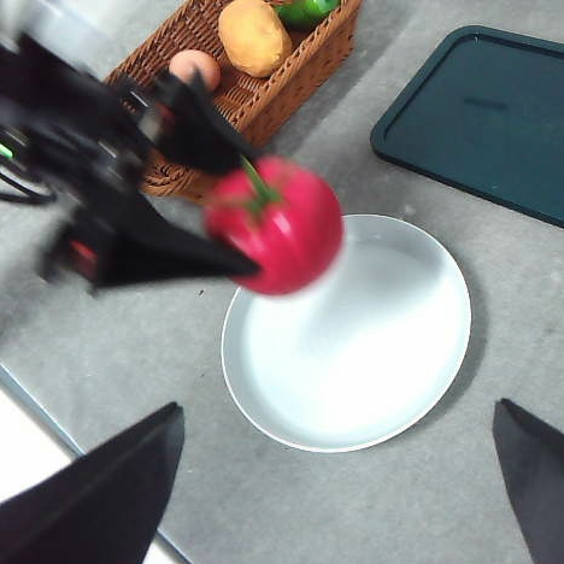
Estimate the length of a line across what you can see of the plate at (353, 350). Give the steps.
Actual span ≈ 18.2 cm
Edges: (242, 413), (458, 267)
Span in pixels = √((458 - 242)² + (413 - 267)²) = 261 px
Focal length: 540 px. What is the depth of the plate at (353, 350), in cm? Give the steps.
Distance = focal length · actual span / span in pixels = 540 · 18.2 / 261 = 37.7 cm
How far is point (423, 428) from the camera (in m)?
0.352
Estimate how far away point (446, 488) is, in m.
0.332
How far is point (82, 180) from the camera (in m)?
0.251
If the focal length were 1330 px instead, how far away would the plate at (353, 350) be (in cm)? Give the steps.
Distance = focal length · actual span / span in pixels = 1330 · 18.2 / 261 = 92.7 cm
